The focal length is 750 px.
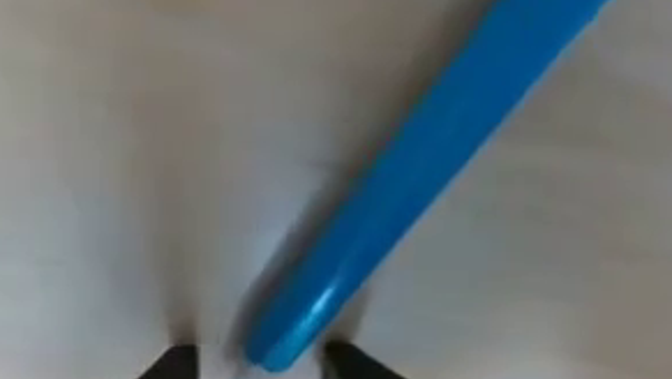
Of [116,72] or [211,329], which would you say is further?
[211,329]

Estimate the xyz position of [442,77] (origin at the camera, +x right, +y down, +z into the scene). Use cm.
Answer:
(1.1, -1.2, 8.2)

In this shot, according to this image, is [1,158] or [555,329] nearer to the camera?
[1,158]

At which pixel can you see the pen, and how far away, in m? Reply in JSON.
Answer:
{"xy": [506, 47], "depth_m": 0.079}

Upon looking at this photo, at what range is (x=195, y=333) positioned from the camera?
11.1 cm

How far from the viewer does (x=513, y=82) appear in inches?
3.22

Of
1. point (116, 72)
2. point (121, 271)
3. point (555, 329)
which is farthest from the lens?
point (555, 329)

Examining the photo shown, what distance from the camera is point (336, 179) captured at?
9.3cm

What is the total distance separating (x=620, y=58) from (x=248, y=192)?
0.140 ft

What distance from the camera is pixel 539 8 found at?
0.077m

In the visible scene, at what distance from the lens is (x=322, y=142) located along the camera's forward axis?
0.088 meters

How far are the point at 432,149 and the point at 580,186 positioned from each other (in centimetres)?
2.3

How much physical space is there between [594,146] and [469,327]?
1.54 inches

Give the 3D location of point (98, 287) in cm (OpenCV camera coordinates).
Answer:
(-3.4, 1.4, 10.2)

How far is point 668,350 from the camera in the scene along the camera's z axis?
0.443 feet

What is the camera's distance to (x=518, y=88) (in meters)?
0.082

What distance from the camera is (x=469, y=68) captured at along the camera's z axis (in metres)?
0.081
